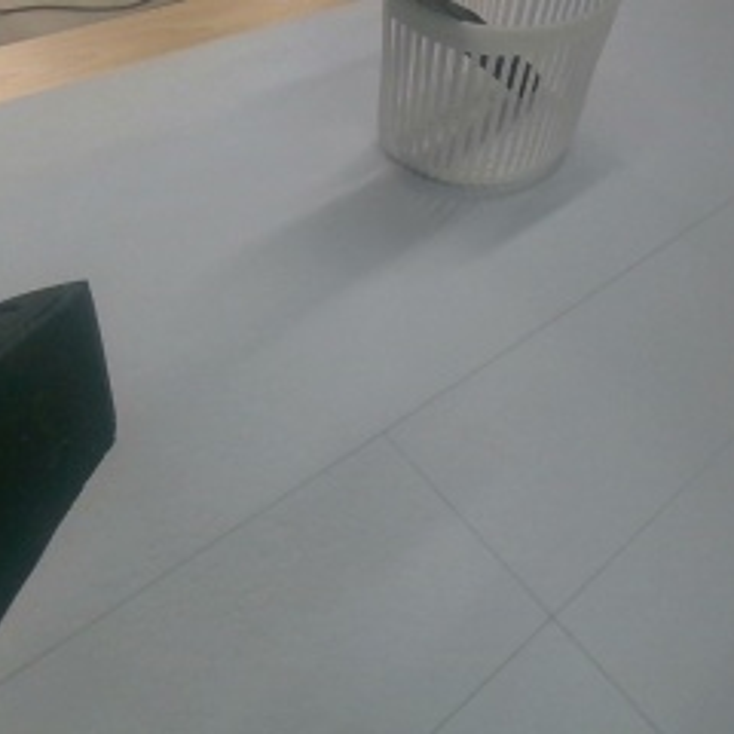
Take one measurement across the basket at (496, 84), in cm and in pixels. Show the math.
Physical span ≈ 10.9 cm
Edges: (380, 94), (588, 94)
Span in the image = 588 - 380 = 208 px
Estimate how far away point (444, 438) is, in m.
0.267
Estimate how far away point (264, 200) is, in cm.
34.3
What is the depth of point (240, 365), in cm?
27.9
